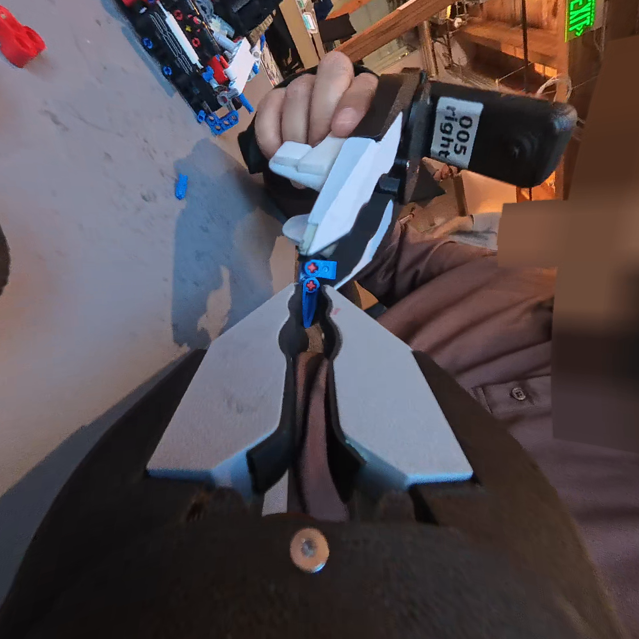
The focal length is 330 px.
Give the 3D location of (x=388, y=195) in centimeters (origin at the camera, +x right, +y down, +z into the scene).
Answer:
(4.2, -7.6, 20.3)

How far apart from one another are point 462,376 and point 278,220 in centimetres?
23.9

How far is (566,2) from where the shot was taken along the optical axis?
2.982 m

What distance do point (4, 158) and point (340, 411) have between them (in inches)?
5.08

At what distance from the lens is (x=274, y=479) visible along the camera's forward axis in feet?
0.251

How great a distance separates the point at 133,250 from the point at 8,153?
4.8cm

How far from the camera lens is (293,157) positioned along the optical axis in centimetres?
17.3

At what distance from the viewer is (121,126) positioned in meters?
0.159

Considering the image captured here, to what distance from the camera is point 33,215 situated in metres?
0.105

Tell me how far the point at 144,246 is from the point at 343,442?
128 mm

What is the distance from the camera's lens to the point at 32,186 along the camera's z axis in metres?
0.107

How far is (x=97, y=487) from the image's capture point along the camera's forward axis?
61 millimetres

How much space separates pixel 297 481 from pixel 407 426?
23.9 cm

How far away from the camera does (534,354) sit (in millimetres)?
315

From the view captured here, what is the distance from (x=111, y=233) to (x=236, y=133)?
0.756 ft

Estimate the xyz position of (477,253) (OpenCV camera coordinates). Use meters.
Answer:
(0.204, -0.086, 0.433)

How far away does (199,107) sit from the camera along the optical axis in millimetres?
242

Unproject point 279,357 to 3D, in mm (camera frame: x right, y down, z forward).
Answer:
(-11, 10, 93)
